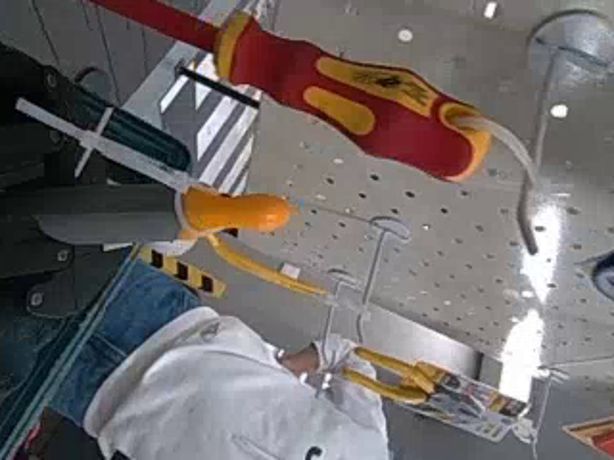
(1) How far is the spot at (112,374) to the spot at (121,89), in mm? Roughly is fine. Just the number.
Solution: 524
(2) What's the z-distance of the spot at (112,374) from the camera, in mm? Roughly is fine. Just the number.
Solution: 783
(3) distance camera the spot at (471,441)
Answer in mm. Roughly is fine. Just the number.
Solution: 2564
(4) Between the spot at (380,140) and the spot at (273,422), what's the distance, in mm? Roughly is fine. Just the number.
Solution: 817
